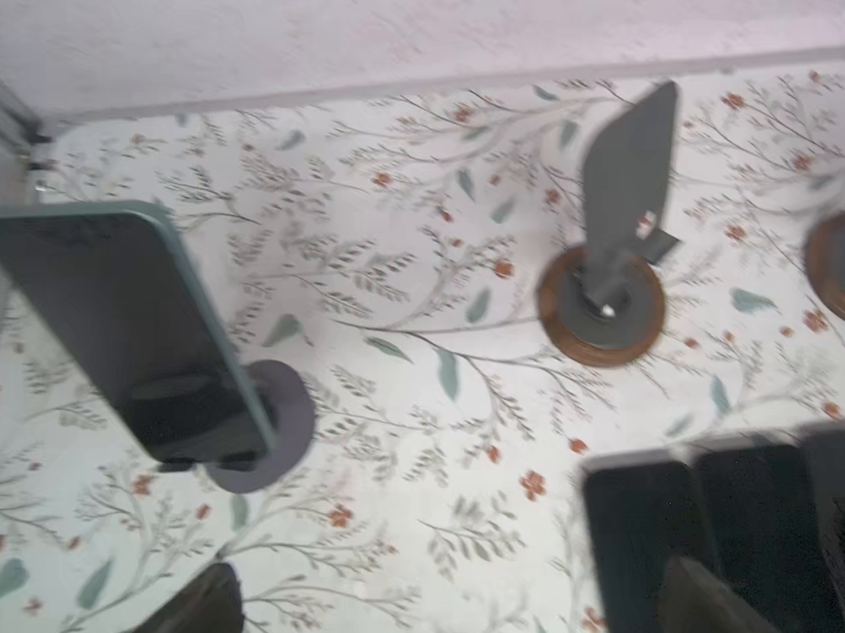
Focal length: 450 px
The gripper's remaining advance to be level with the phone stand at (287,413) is 20.0 centimetres.
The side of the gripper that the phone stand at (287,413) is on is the left.
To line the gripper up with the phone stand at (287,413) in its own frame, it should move 11.7 centimetres to the left and 10.3 centimetres down.
